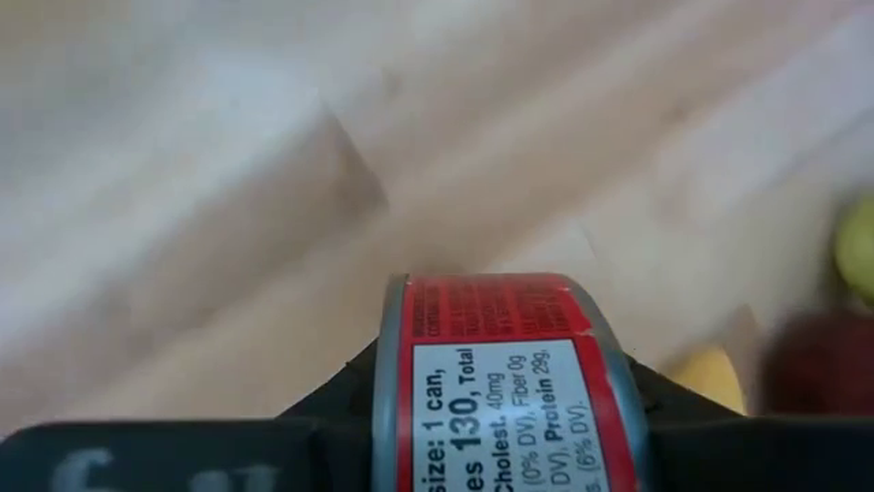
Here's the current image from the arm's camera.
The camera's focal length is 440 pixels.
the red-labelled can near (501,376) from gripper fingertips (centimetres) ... 4.7
